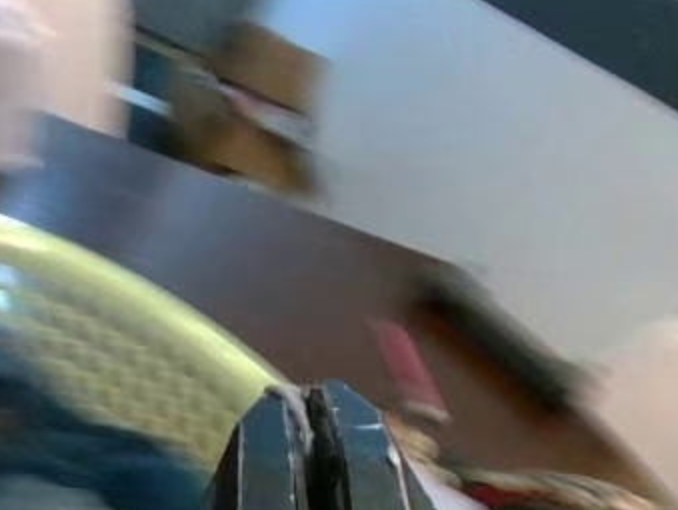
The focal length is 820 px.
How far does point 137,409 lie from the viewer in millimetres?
302

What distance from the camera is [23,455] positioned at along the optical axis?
262 mm

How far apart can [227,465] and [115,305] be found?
0.759 feet

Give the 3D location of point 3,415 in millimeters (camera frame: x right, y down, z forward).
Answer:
(-112, 54, 261)

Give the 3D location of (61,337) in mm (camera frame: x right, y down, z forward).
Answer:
(-105, 31, 299)

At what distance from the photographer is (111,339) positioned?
0.303 meters

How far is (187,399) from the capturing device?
0.303 m

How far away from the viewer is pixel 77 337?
11.84 inches

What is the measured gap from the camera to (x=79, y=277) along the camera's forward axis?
0.992 feet

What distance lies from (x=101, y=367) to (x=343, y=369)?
280 mm

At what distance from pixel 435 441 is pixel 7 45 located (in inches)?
14.78

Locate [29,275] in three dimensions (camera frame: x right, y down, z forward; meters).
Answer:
(-0.116, 0.007, 0.295)

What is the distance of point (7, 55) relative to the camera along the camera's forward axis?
0.497 meters

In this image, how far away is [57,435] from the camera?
0.906 ft

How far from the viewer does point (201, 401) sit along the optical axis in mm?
303
